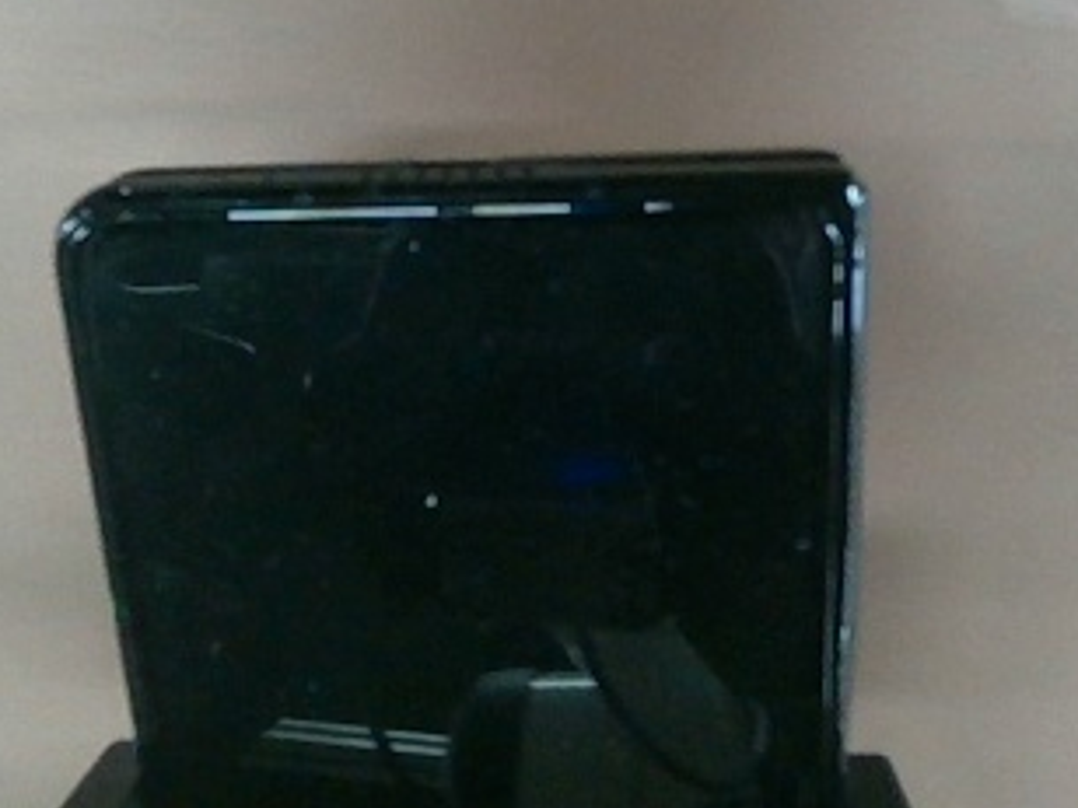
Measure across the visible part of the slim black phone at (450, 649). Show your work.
Physical size ≈ 6.9 cm
Opposite edges: (125, 654), (846, 645)
Size in pixels = sqrt((846 - 125)^2 + (654 - 645)^2) = 721 px
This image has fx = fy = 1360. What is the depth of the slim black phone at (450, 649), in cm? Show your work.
Distance from the camera = focal length * physical size / size in pixels = 1360 * 6.9 / 721 = 13.0 cm
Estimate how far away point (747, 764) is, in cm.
13.0
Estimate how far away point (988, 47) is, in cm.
17.4
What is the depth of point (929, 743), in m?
0.209
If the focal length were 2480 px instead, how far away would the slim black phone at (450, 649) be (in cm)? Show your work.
Distance from the camera = focal length * physical size / size in pixels = 2480 * 6.9 / 721 = 23.7 cm
